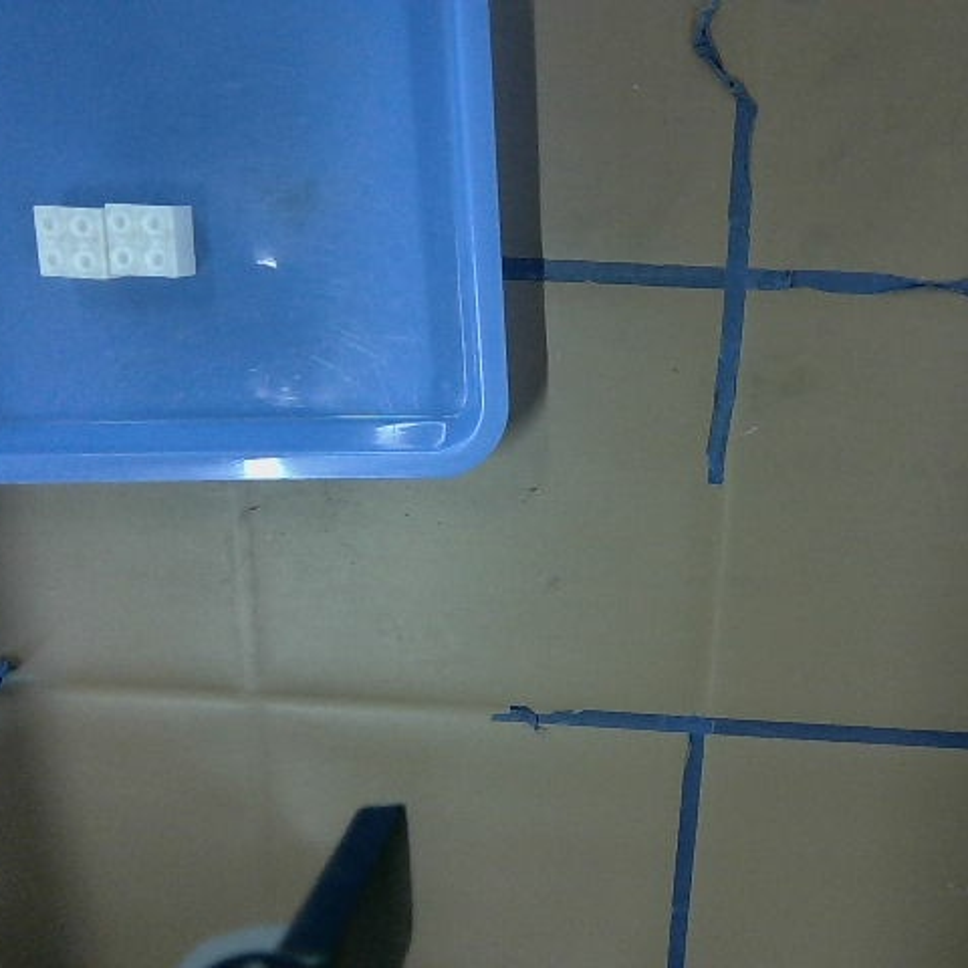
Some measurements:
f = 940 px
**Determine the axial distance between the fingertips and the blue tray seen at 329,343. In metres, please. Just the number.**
0.315

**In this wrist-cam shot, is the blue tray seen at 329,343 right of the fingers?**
no

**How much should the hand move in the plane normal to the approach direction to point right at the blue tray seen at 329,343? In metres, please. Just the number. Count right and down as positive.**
-0.156, -0.093

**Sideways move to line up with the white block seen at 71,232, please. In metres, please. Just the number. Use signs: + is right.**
-0.267

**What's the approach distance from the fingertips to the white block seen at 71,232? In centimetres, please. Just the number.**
28.9

